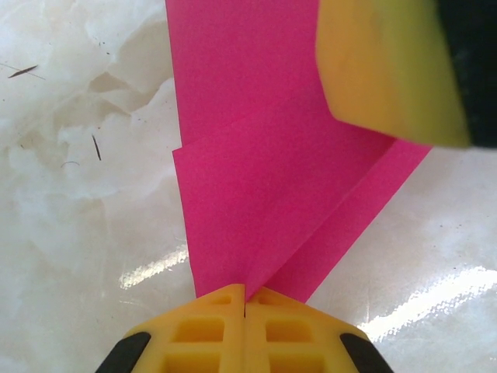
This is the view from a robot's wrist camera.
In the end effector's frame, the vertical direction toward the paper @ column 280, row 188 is up.
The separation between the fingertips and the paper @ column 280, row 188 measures 37 millimetres.
